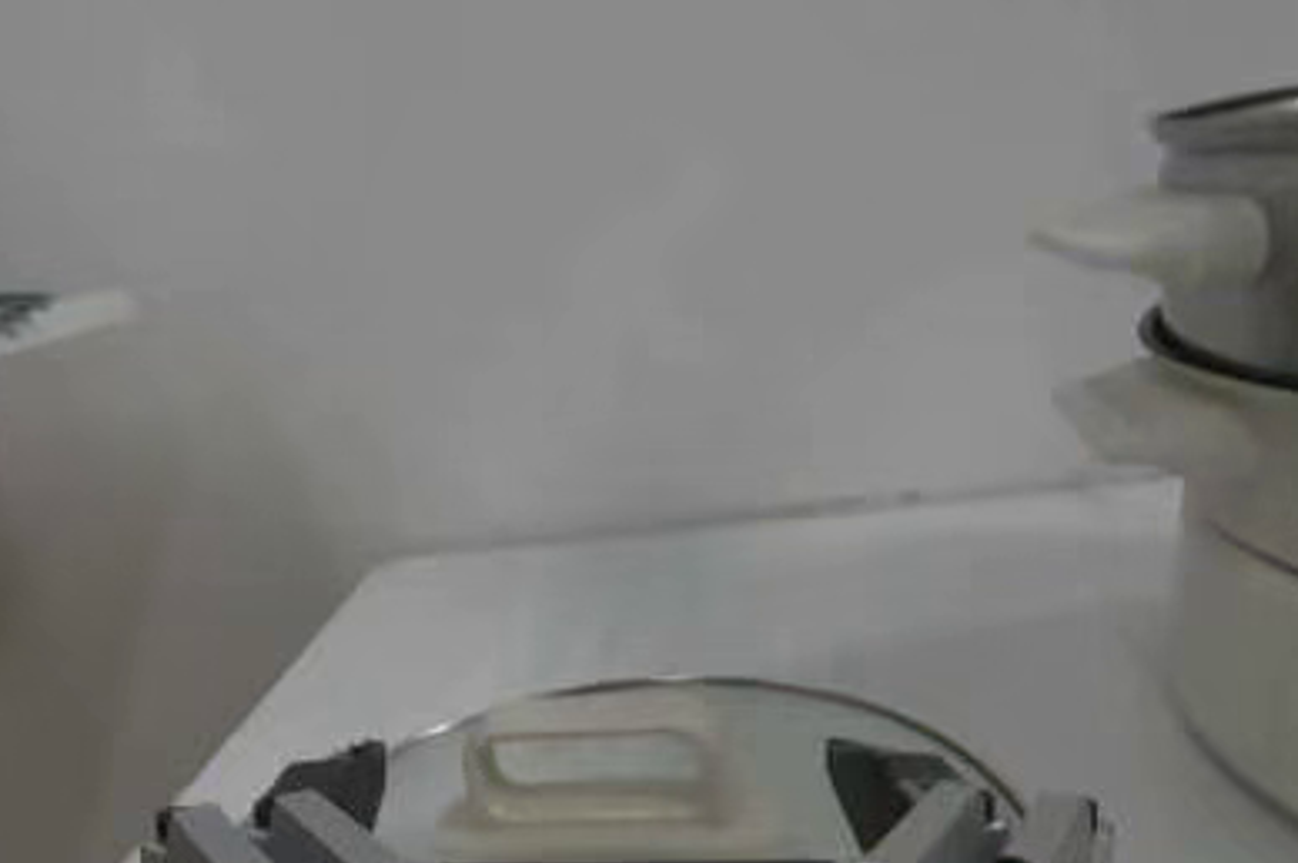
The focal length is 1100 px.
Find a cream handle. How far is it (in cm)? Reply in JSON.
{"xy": [1185, 242], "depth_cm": 30.6}
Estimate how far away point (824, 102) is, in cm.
62.8
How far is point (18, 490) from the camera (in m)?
0.790
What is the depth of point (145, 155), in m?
0.702
